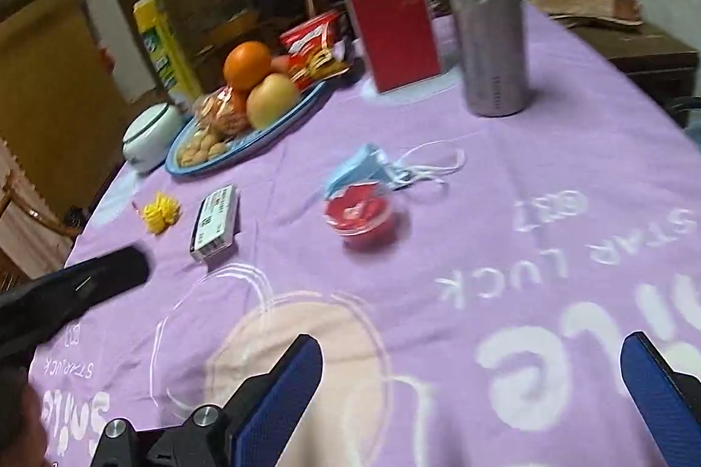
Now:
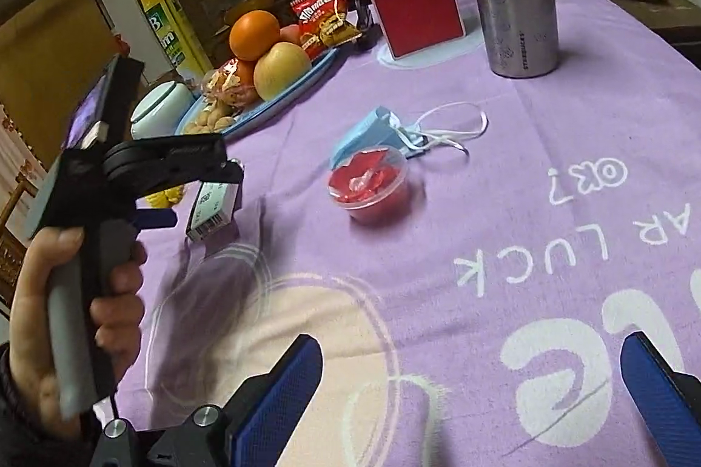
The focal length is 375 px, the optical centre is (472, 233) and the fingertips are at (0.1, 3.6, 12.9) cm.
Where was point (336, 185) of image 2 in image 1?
[331, 214]
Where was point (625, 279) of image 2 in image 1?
[581, 293]
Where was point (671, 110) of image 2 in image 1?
[627, 145]
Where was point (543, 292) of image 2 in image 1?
[512, 304]
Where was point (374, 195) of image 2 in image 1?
[366, 224]
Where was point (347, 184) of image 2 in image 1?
[341, 213]
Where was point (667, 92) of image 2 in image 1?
[625, 128]
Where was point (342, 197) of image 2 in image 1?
[338, 224]
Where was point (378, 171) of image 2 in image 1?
[369, 202]
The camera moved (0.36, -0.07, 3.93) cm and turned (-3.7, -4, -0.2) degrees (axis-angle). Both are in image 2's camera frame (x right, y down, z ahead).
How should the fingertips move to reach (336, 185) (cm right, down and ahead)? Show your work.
Same point in image 1: (331, 214)
Lens distortion: small
Corrected for the turn = (331, 214) rotated by (3.7, 4, 0.2) degrees = (360, 190)
Shift in x = 360 − 336 = 24 px
Pixels from centre = 360 − 472 = -112 px
Depth = (focal length × move right − pixels from centre × move ahead) / shift = (375 × 0.36 − (-112) × 3.93) / 24 = (135 − (-440.16)) / 24 = 575.16 / 24 = 24.0 cm
Right of the camera ≈ -9.2 cm
Down from the camera ≈ -3.2 cm
From the fingertips = (right, down, depth) − fingertips = (-9.2, -3.2, 24.0) − (0.1, 3.6, 12.9) = (-9.3, -6.8, 11.1) cm
Would the fingertips close on that exact spot? no
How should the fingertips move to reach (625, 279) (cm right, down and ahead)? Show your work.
Same point in image 1: (581, 293)
Lens distortion: too large to triangulate
Estimated depth ≈ 18.6 cm
Right of the camera ≈ 8.1 cm
Down from the camera ≈ 2.4 cm
From the fingertips = (right, down, depth) − fingertips = (8.1, 2.4, 18.6) − (0.1, 3.6, 12.9) = (8.0, -1.2, 5.7) cm
Would the fingertips close on that exact spot? no
